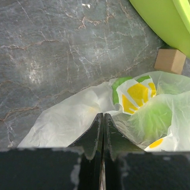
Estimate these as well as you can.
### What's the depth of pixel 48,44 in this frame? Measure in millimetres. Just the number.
158

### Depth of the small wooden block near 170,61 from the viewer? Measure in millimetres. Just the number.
233

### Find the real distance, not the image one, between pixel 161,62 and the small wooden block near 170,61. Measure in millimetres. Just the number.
15

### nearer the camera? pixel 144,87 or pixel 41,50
pixel 41,50

